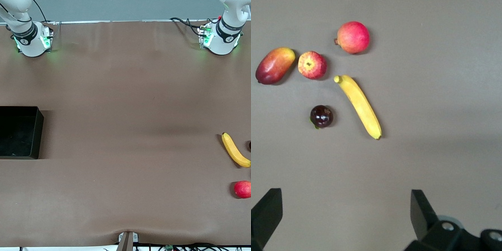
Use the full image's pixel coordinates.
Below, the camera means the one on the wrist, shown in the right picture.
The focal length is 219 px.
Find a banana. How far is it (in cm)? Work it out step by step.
Pixel: (359, 106)
Edge pixels: (341, 76), (381, 136)
Size in pixels = sqrt((381 - 341)^2 + (136 - 76)^2) = 72 px
Real size ≈ 18.0 cm
Distance from the camera = focal length * real size / size in pixels = 219 * 18.0 / 72 = 54.8 cm
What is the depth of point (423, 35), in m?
0.56
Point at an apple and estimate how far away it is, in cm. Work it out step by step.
Pixel: (312, 65)
Edge pixels: (298, 65), (326, 65)
Size in pixels = 326 - 298 = 28 px
Real size ≈ 7.0 cm
Distance from the camera = focal length * real size / size in pixels = 219 * 7.0 / 28 = 54.8 cm
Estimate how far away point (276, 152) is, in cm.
63.7
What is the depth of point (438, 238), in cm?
9.5
